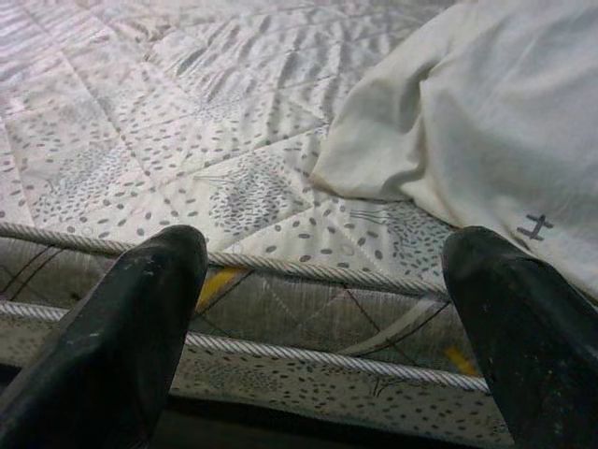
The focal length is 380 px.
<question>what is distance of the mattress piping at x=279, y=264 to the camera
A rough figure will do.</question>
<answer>27 centimetres.</answer>
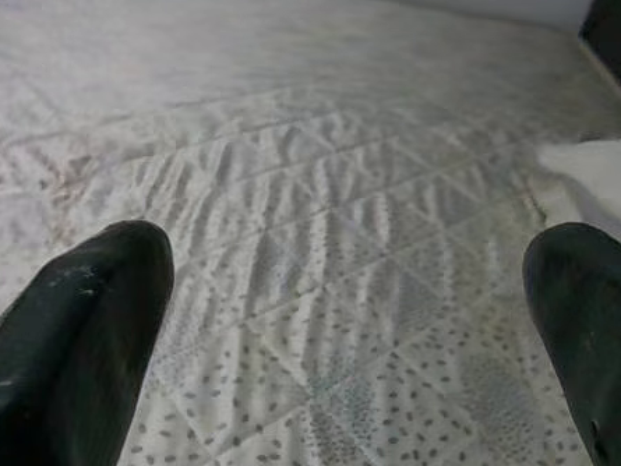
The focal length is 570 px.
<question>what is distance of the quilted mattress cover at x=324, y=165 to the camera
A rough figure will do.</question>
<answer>73 centimetres.</answer>
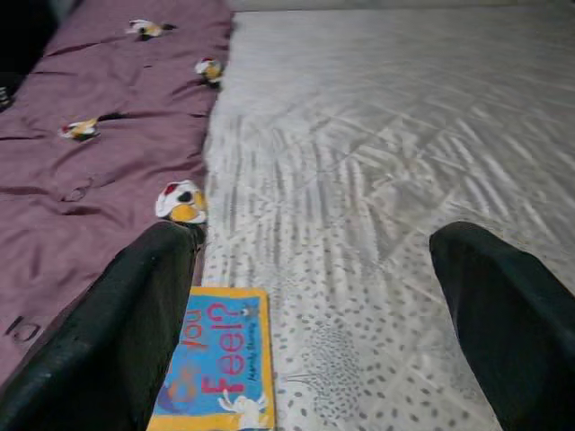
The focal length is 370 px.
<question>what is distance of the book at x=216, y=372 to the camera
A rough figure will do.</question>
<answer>37 centimetres.</answer>
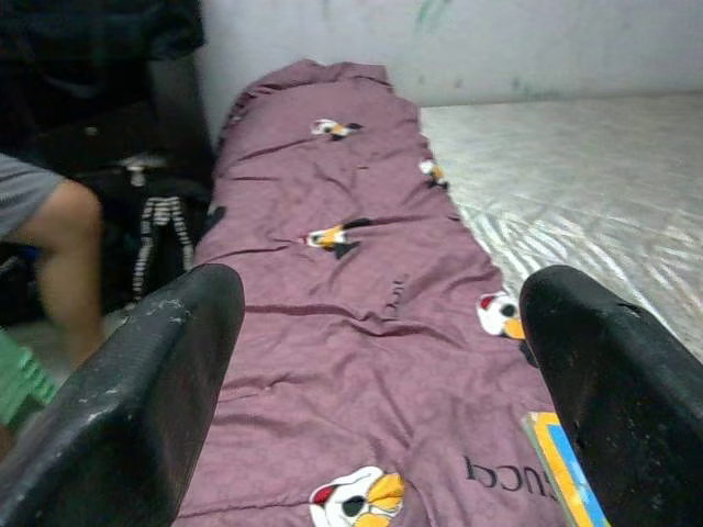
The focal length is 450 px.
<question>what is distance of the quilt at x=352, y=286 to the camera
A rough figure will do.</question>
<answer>61 centimetres.</answer>
